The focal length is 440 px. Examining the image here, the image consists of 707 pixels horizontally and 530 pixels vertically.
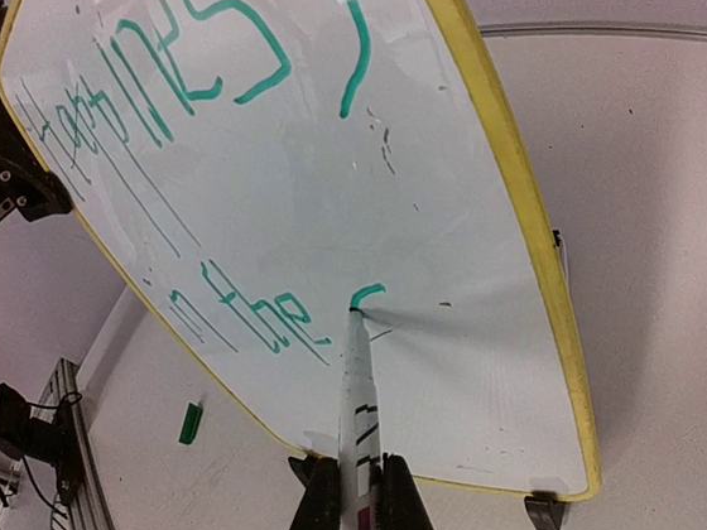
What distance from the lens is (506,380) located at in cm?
12.8

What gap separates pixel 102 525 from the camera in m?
0.396

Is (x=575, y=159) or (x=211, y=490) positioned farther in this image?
(x=211, y=490)

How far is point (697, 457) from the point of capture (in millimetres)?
153

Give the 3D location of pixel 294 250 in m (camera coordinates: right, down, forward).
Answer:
(-0.018, -0.004, 0.132)

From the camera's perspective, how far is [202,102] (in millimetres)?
108

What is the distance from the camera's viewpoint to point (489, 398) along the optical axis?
13.9cm

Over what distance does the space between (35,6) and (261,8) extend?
4.20 inches

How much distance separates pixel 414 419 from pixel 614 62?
34.0 cm

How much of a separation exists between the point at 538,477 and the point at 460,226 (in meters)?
0.133

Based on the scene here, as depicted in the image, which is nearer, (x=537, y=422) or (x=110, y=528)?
(x=537, y=422)

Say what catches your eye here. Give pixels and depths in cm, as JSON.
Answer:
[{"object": "marker", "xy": [357, 391], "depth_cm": 10.8}]

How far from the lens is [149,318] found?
57.3 cm

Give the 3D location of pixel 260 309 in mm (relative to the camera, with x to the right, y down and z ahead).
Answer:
(-36, 18, 168)

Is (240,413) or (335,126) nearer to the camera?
(335,126)

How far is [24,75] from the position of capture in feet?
0.455

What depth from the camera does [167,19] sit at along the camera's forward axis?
93 mm

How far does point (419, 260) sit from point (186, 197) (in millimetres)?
82
